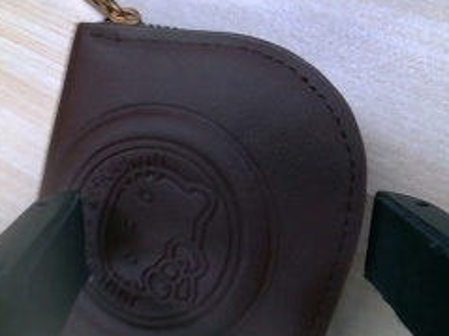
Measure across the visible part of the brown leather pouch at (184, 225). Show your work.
Real span ≈ 6.8 cm
Edges: (83, 215), (356, 242)
Apparent span = √((356 − 83)² + (242 − 215)²) = 274 px
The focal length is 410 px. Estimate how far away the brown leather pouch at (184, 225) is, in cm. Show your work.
Depth = focal length × real span ÷ apparent span = 410 × 6.8 ÷ 274 = 10.2 cm
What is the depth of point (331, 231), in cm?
9.2
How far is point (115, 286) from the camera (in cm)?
10.8
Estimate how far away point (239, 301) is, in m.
0.099
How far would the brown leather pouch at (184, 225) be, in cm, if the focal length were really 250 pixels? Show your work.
Depth = focal length × real span ÷ apparent span = 250 × 6.8 ÷ 274 = 6.2 cm
